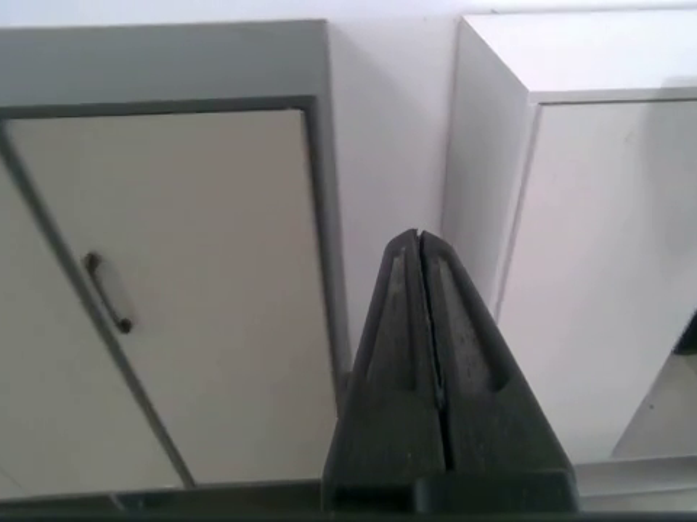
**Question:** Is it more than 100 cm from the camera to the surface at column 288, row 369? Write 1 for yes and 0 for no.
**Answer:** 0

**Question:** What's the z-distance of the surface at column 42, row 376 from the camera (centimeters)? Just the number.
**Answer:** 59.9

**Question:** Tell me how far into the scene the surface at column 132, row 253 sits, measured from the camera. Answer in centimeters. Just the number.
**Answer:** 48.2

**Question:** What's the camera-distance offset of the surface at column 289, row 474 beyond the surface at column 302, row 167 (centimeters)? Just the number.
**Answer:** 34.7

